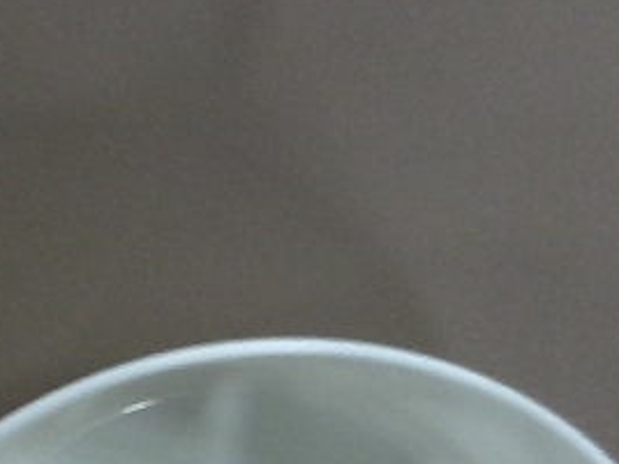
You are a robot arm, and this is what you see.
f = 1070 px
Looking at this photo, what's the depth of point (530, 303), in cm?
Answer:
17.5 centimeters.
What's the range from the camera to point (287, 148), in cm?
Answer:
16.3 centimeters.
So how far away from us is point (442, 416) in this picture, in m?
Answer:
0.155 meters.
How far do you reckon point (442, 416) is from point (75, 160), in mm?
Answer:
65 millimeters.
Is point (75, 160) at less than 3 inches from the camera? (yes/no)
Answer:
No.
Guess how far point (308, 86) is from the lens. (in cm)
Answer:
16.3 centimeters.
